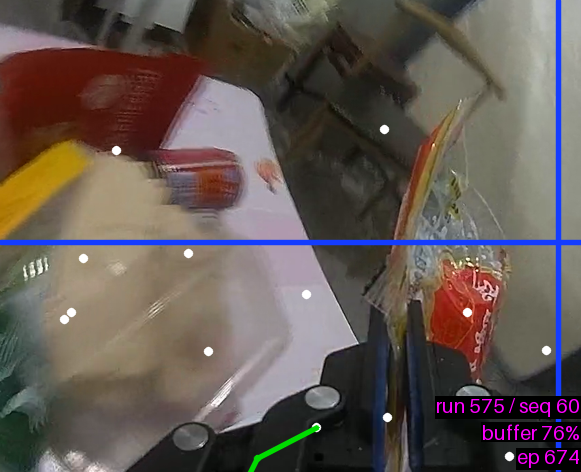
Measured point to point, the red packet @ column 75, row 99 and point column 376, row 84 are 1.265 metres apart.
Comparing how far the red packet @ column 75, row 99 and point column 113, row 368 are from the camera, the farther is the red packet @ column 75, row 99.
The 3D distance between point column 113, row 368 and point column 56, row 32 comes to 1.288 metres.
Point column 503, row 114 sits 1.453 metres from the camera.
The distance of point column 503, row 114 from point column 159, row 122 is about 1.501 metres.
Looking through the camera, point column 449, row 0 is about 1.650 metres away.
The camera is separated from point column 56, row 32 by 1.056 metres.
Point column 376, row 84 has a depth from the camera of 1.377 metres.
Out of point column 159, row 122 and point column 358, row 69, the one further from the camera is point column 358, row 69.
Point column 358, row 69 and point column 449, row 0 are 0.892 metres apart.
